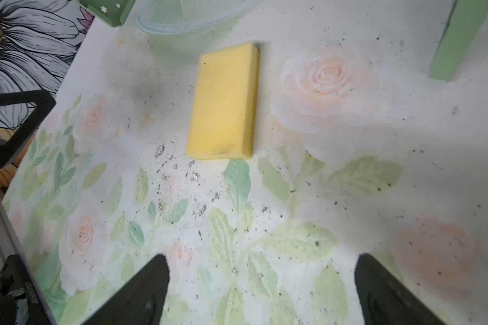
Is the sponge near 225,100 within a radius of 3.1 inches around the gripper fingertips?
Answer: no
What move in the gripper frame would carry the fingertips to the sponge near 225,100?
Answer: 1.4 inches left, 0.8 inches up, 6.3 inches forward
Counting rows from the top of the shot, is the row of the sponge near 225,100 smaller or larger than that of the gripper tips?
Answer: smaller
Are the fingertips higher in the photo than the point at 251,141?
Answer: no
